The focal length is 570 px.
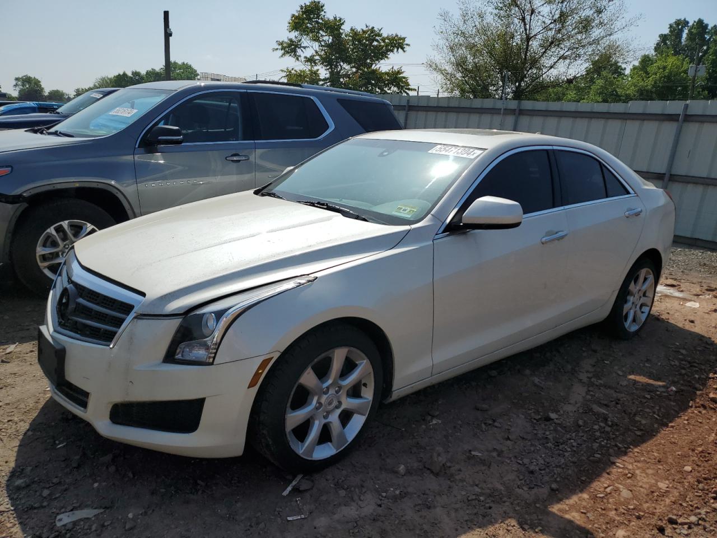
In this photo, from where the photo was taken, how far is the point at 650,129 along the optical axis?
9.98 meters

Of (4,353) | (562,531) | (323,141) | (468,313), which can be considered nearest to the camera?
(562,531)

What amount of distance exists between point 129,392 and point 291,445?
758 mm

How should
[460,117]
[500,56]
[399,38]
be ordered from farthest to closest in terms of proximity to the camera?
[399,38]
[500,56]
[460,117]

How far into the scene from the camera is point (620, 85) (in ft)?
176

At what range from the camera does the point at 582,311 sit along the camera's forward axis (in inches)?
163

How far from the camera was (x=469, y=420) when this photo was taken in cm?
343

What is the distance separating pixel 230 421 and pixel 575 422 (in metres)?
2.19

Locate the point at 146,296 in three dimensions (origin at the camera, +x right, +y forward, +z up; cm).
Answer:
(-91, 243, -12)

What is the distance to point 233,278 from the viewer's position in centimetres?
251

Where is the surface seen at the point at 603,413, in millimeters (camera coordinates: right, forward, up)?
(1571, 3635, -928)

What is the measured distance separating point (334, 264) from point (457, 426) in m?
1.35

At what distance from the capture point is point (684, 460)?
3.19 meters

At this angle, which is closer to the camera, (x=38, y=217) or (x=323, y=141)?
(x=38, y=217)

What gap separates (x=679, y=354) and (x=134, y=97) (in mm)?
5455

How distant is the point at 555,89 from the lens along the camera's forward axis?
23906 mm

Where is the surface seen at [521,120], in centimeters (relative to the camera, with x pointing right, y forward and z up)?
(338, 1177, 308)

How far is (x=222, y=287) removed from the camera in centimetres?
246

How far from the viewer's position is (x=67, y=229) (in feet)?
15.5

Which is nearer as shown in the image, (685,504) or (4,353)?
(685,504)

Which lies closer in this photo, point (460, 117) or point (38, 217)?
point (38, 217)

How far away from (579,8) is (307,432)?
23.0 meters

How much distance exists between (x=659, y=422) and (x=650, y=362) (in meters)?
0.98
